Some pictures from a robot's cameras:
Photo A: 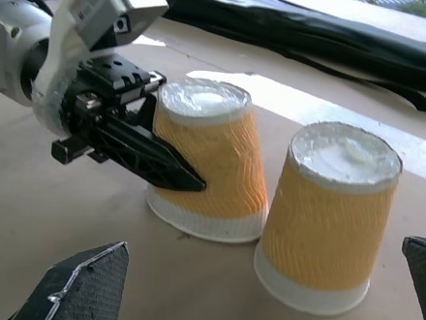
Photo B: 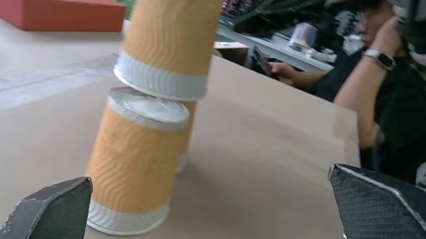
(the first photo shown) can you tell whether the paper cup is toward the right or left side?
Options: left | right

right

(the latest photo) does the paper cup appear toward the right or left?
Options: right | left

left

